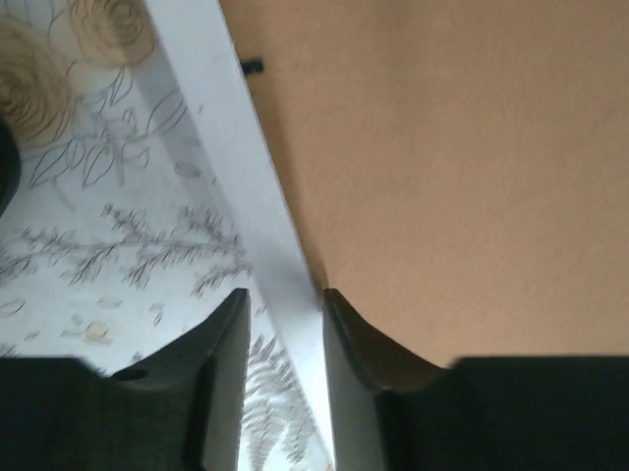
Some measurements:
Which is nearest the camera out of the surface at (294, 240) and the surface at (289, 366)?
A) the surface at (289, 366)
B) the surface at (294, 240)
B
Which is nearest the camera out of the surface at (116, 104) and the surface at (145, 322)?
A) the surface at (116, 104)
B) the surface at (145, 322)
A
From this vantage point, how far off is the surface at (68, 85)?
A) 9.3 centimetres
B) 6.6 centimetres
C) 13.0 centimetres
C
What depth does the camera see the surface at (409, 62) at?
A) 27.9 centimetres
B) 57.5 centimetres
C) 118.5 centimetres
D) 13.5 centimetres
D
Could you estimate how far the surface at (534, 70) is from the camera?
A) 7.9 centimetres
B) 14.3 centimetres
B
